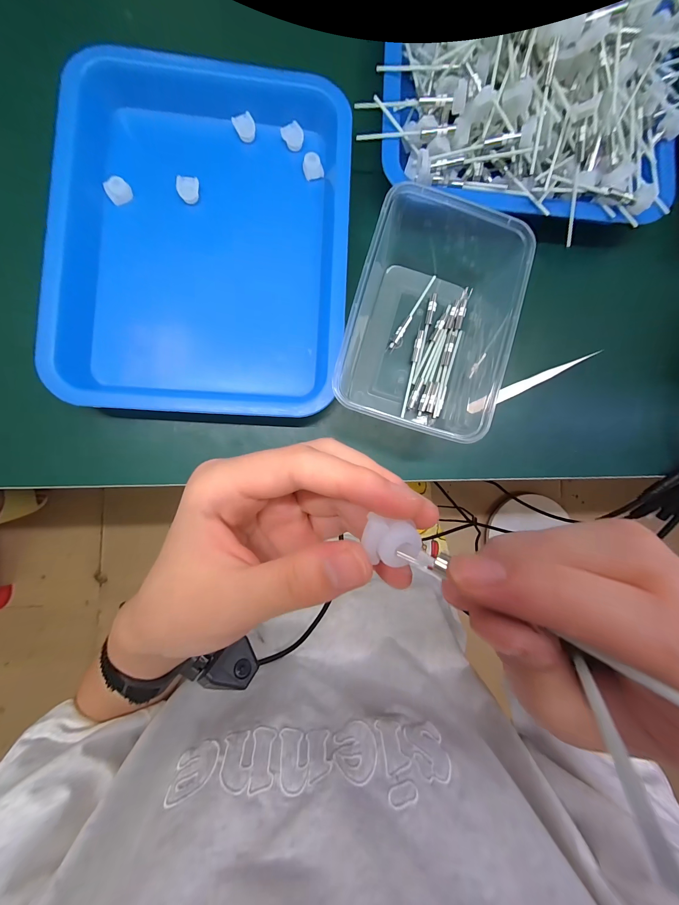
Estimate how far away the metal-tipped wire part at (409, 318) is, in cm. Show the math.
Opposite edges: (432, 276), (392, 350)
Actual span ~ 7.5 cm
Span in pixels = sqrt((432 - 392)**2 + (350 - 276)**2) = 84 px
Focal length ~ 300 px
Depth = focal length * actual span / span in pixels = 300 * 7.5 / 84 = 26.8 cm
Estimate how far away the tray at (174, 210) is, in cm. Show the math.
Opposite edges: (192, 56), (192, 414)
Actual span ~ 31.2 cm
Span in pixels = 414 - 56 = 358 px
Depth = focal length * actual span / span in pixels = 300 * 31.2 / 358 = 26.1 cm
